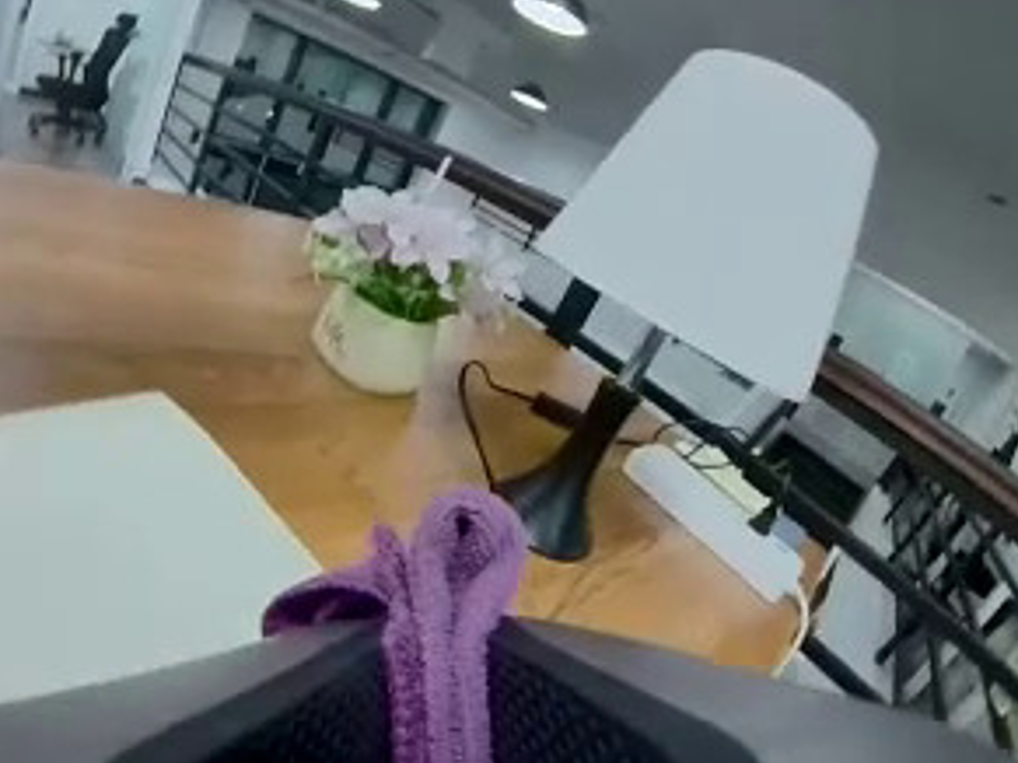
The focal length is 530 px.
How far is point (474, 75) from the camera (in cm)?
528.7
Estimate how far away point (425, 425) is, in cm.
48.6
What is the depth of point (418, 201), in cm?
44.8
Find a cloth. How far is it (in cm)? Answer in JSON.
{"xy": [421, 593], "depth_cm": 9.9}
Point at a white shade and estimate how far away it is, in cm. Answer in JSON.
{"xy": [718, 218], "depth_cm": 27.1}
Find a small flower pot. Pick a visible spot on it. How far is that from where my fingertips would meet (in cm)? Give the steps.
Where the fingertips would meet: pixel (413, 623), depth ~ 10.7 cm
Small flower pot: pixel (376, 351), depth ~ 48.4 cm
Forward = object depth - fingertip depth = 48.4 - 10.7 = 37.7 cm
Right of the fingertips ~ -5.7 cm
Down from the fingertips ~ -7.4 cm
Distance = sqrt(forward**2 + right**2 + down**2) = sqrt(37.7**2 + (-5.7)**2 + (-7.4)**2) = 38.8 cm
